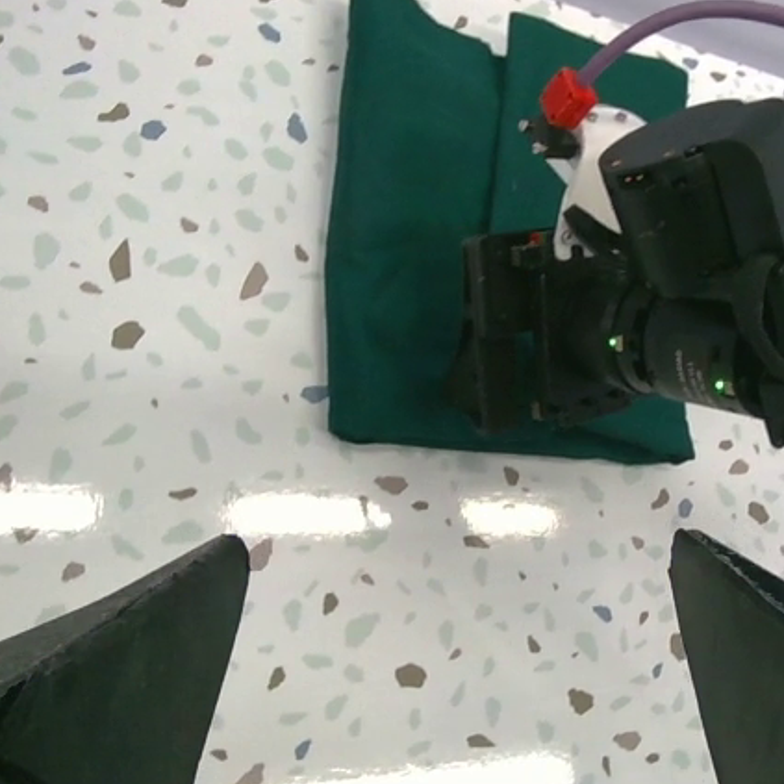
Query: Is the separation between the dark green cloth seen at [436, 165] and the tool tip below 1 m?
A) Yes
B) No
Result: A
